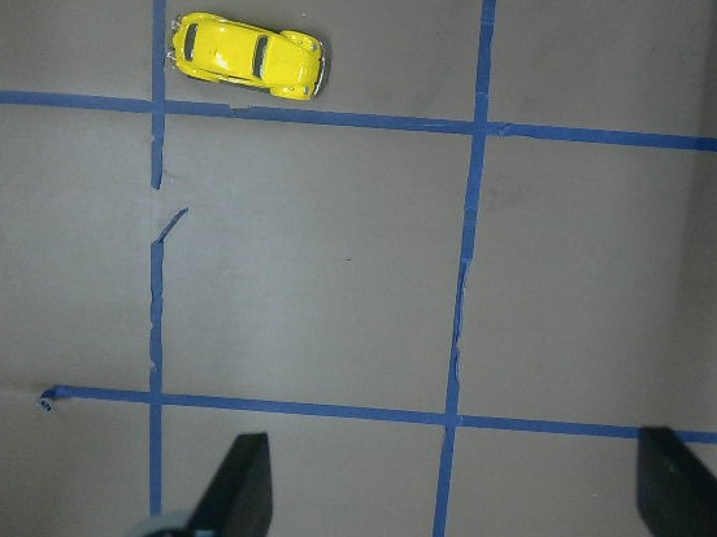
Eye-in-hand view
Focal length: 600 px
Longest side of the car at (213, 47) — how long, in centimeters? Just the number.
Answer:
11.1
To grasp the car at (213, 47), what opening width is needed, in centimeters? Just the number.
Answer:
4.2
